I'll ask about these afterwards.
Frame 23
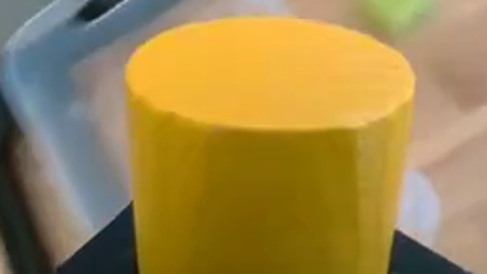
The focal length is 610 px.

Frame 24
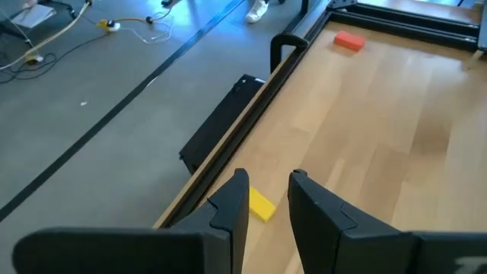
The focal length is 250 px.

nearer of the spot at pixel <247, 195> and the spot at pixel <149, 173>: The spot at pixel <247, 195>
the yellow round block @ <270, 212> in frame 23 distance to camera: 2.3 inches
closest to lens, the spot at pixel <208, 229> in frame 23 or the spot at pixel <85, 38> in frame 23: The spot at pixel <208, 229> in frame 23
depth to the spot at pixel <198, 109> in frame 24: 63.1 inches
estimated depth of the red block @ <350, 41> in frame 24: 21.2 inches
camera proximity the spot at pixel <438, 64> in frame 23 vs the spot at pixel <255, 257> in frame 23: The spot at pixel <255, 257> in frame 23
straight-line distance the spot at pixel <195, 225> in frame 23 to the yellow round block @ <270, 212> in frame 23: 0.3 inches
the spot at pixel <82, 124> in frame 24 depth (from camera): 62.7 inches
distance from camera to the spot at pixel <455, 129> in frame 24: 15.9 inches
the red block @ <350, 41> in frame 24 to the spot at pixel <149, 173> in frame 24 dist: 45.9 inches
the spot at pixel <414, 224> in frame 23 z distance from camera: 12.7 inches
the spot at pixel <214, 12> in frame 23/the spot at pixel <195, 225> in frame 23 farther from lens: The spot at pixel <214, 12> in frame 23
